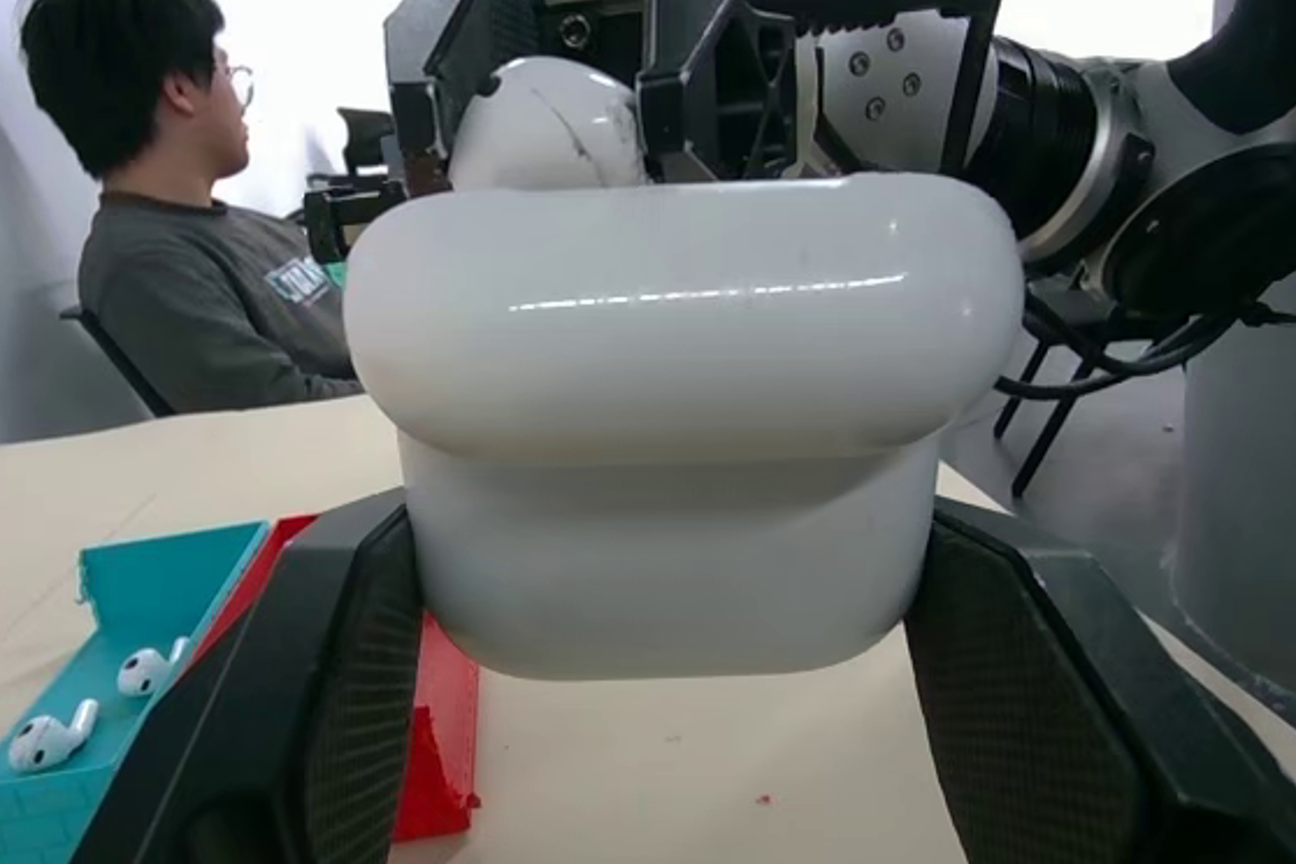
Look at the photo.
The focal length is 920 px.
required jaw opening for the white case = 0.048 m
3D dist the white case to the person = 1.018 m
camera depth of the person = 0.958 m
